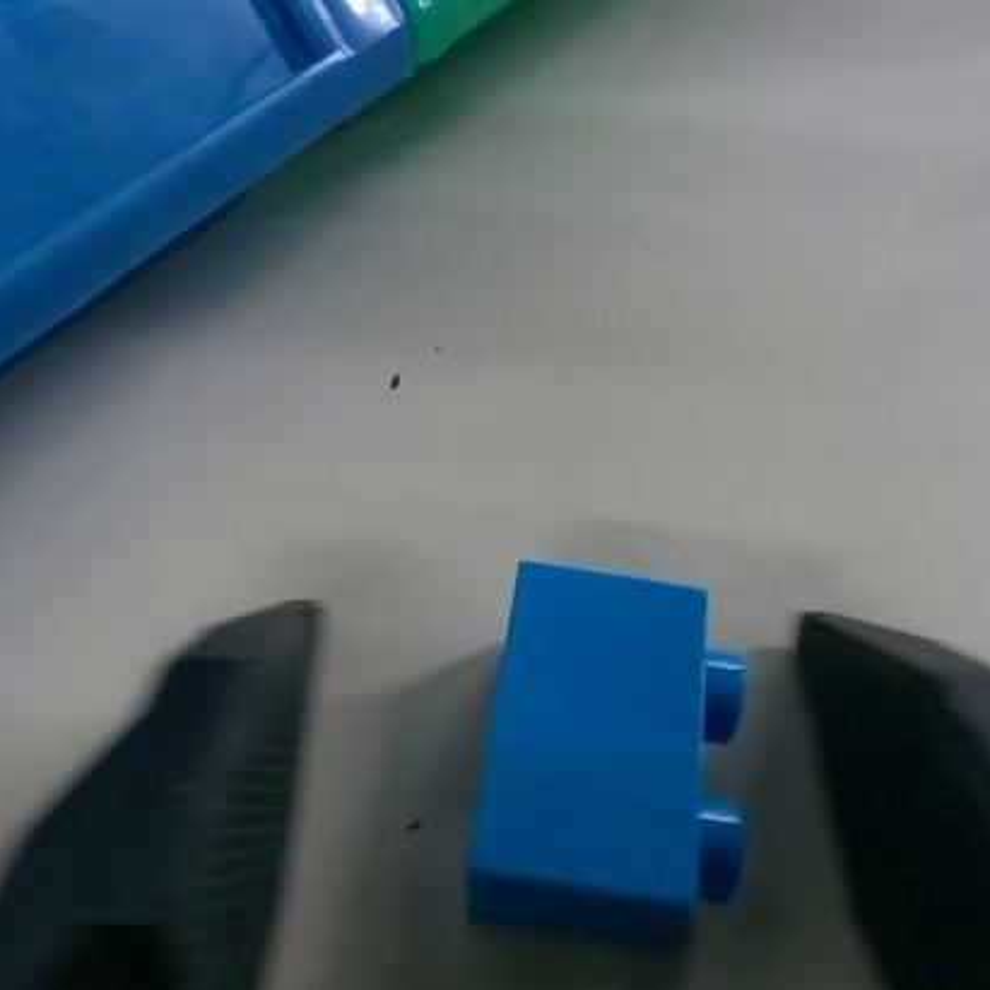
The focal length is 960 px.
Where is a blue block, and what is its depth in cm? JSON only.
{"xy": [600, 837], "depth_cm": 8.2}
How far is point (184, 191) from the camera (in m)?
0.113
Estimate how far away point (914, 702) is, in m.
0.078
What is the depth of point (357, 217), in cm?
15.0
